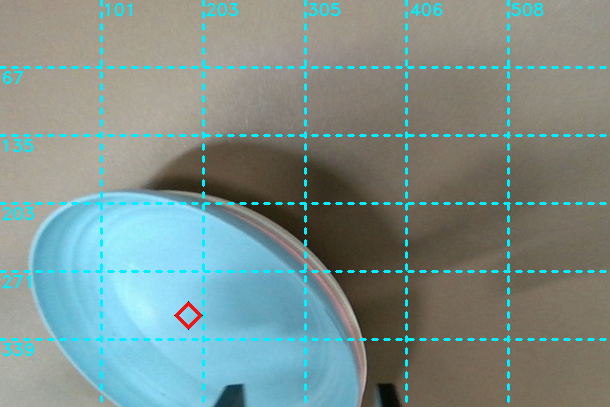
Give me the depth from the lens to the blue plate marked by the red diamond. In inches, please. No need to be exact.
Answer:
10
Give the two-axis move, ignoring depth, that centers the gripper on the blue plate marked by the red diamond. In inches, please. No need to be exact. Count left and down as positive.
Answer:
(3, -1)
